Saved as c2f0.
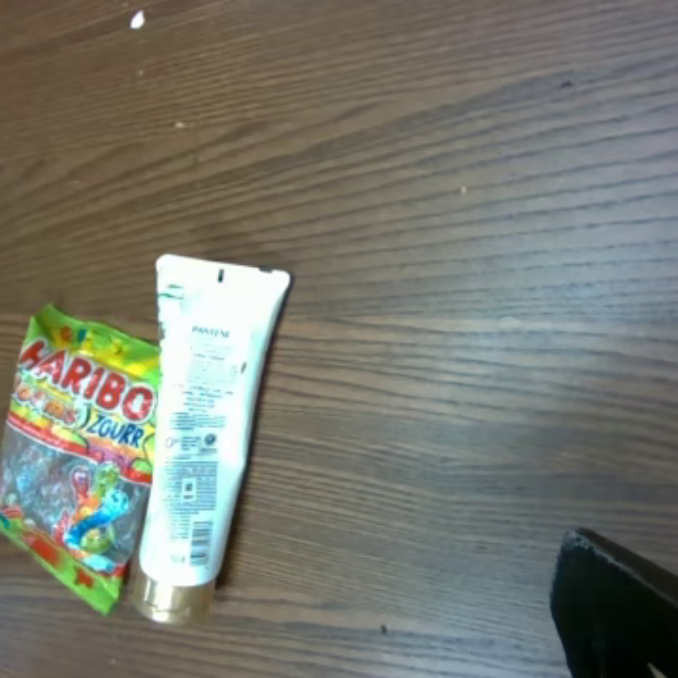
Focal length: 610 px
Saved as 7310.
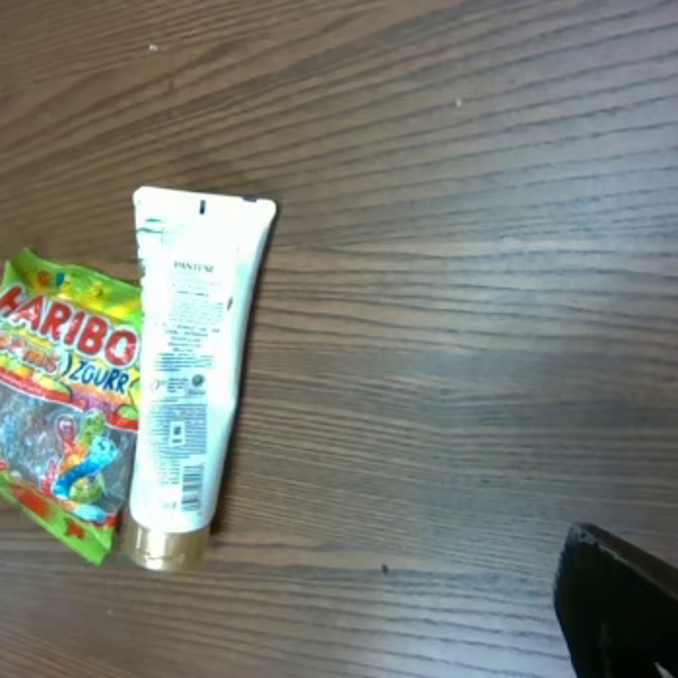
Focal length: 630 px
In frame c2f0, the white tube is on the left.
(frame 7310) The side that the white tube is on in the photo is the left.
